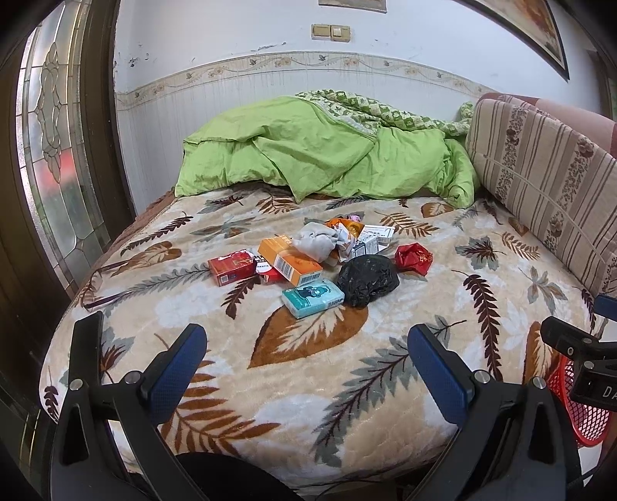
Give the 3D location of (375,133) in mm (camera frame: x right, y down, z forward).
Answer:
(233, -421, 711)

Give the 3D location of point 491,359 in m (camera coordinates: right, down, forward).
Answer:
(0.244, 0.136, 0.221)

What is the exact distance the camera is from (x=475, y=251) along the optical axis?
0.44 m

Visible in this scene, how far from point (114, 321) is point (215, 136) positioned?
65.7 cm

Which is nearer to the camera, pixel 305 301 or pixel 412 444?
pixel 412 444

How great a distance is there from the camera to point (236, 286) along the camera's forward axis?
36.7 cm

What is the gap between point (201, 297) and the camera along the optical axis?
0.34 metres

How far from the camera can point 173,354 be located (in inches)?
3.11

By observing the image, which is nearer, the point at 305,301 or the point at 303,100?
the point at 305,301

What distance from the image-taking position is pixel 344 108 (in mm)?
718

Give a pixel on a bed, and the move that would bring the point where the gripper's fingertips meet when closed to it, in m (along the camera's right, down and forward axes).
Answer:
(386,385), offset (0.084, 0.104, 0.087)

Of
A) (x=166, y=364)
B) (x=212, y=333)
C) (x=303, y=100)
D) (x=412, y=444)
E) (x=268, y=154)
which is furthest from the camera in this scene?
(x=303, y=100)

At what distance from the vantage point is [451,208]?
66.8 cm

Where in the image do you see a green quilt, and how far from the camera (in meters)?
(328, 154), 0.662 meters

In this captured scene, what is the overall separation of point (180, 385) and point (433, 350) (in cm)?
10.7

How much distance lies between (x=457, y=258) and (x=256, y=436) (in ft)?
1.53

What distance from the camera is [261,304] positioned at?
0.33 m

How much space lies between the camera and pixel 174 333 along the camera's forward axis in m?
0.27

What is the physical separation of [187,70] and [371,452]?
1304 millimetres
